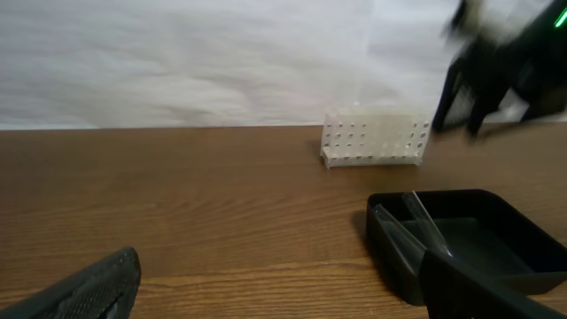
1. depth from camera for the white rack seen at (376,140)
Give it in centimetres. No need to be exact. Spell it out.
forty-nine centimetres
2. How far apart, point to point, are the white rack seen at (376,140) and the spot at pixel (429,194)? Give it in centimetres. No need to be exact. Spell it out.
fourteen centimetres
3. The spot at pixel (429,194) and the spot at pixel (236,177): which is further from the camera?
the spot at pixel (236,177)
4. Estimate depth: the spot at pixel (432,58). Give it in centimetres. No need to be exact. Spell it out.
sixty-two centimetres
